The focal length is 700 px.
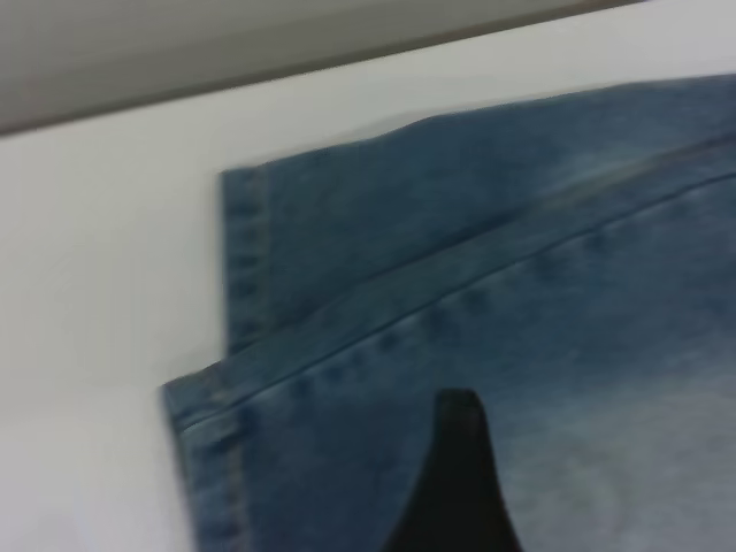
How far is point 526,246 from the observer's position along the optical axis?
0.284 meters

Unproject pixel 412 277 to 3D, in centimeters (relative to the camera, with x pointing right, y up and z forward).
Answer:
(1.4, 0.3, 27.5)

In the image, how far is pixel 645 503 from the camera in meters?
0.257

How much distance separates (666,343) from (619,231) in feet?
0.160

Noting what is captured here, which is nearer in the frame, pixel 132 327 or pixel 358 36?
pixel 132 327

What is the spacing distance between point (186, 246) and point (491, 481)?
212mm

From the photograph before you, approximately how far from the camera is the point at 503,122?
30.5 centimetres

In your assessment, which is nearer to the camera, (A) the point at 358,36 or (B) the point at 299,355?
(B) the point at 299,355

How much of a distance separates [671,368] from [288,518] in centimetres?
15.6

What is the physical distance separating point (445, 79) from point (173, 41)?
0.412 ft

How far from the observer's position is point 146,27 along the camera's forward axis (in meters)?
0.314

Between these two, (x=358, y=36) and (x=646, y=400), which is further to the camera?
(x=358, y=36)

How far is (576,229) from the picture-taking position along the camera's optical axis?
11.40 inches

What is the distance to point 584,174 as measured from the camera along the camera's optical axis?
0.298 m

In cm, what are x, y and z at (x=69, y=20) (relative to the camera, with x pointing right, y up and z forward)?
(-12.9, 11.2, 30.0)

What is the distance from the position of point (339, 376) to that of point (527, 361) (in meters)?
0.072

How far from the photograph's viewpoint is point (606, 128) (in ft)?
1.012

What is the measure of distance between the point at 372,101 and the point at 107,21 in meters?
0.118

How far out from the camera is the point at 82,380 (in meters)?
0.264

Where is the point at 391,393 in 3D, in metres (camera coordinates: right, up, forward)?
(0.006, -0.041, 0.262)

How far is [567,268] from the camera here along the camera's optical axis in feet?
0.932
